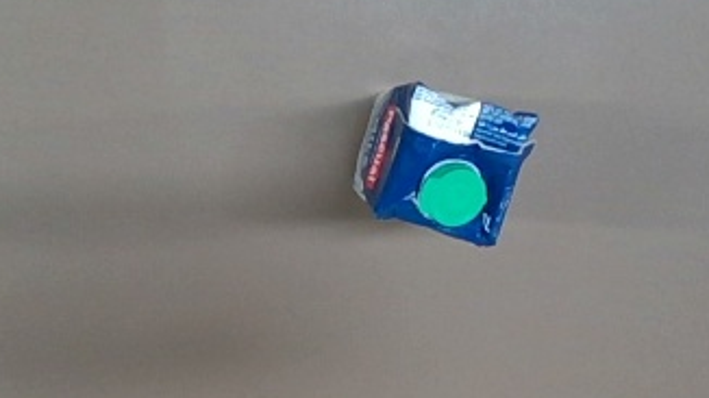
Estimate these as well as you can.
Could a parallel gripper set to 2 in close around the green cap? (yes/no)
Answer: Yes
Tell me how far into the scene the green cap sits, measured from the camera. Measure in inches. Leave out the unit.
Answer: 16
